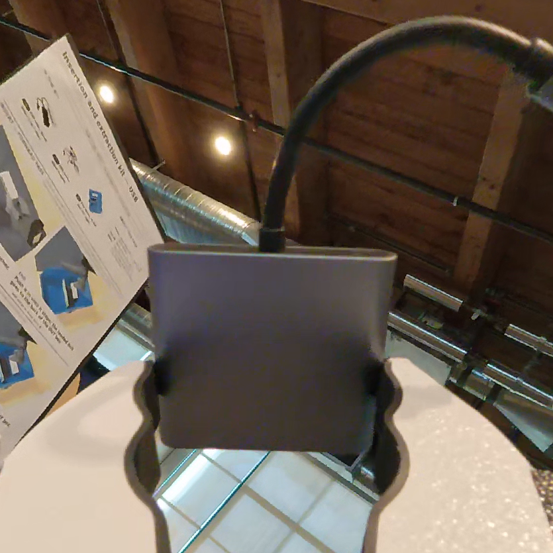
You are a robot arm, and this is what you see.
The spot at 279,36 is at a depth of 2.98 m.
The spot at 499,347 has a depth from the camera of 3.12 m.
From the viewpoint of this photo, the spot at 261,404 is 0.13 m away.
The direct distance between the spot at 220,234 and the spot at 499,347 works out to 2.03 m.
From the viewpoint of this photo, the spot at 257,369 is 0.13 m away.
